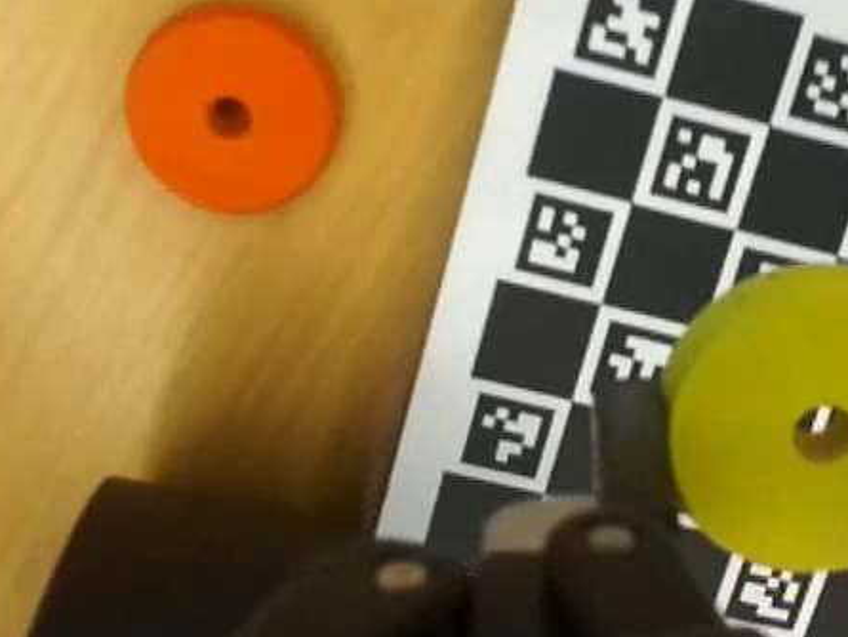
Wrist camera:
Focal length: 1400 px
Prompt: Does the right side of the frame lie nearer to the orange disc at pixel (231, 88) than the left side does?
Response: no

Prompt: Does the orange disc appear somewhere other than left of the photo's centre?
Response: no

